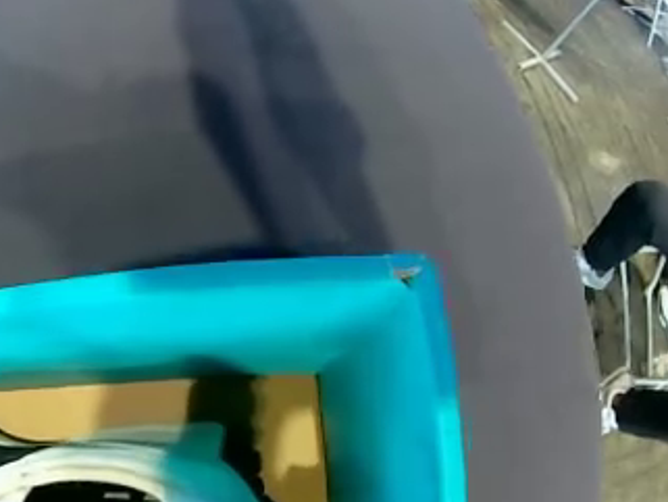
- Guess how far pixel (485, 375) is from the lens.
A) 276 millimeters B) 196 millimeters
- A
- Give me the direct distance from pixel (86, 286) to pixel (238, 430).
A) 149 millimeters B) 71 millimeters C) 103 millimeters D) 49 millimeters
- A
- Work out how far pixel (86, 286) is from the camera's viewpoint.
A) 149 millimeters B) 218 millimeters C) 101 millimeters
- C
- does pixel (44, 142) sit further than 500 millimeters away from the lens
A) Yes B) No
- B
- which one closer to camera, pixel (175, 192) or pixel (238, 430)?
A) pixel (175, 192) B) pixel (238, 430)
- B
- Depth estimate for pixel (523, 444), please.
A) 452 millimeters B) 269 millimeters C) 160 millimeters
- B
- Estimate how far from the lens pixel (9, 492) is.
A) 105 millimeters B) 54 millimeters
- A
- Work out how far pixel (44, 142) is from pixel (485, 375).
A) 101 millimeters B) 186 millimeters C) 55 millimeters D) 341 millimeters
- D
